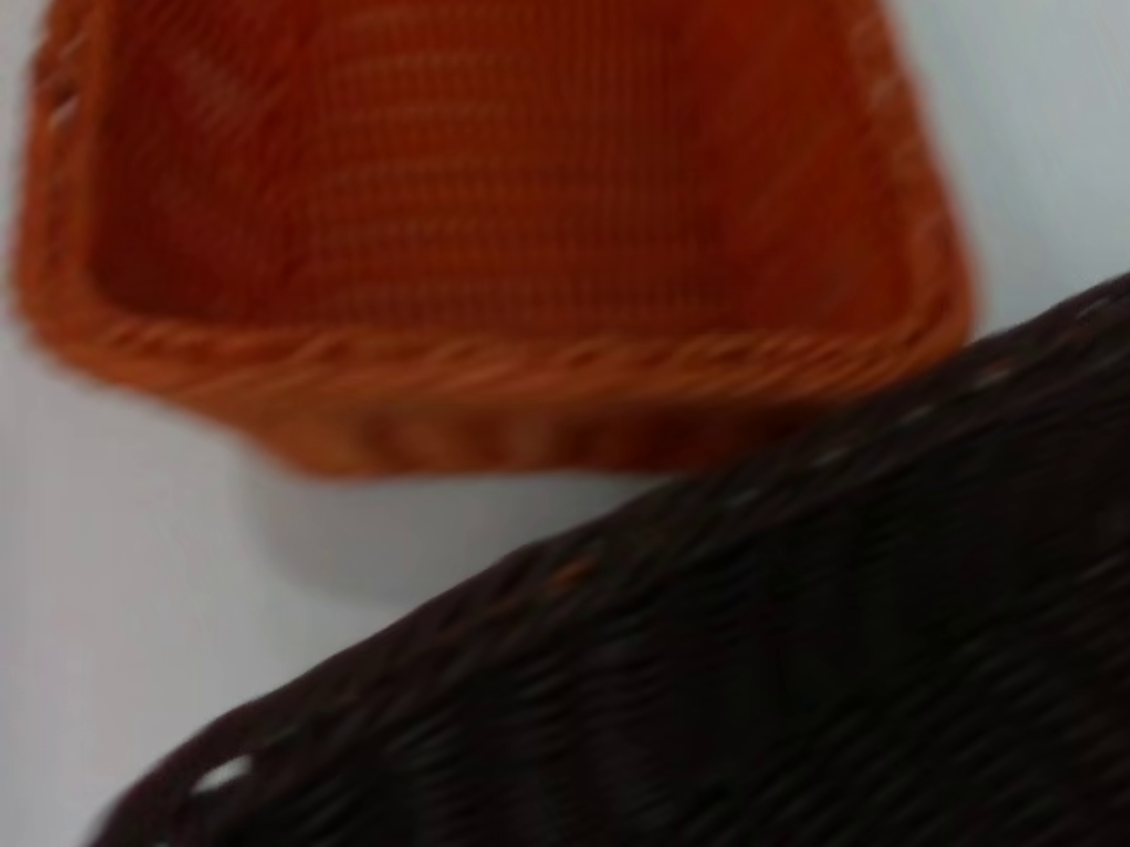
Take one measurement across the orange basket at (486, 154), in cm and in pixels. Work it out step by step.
Actual size ≈ 19.6 cm
Opposite edges: (26, 157), (933, 157)
Apparent size = 933 − 26 = 907 px
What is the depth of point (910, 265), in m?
0.28
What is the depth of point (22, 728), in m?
0.30
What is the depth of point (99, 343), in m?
0.24
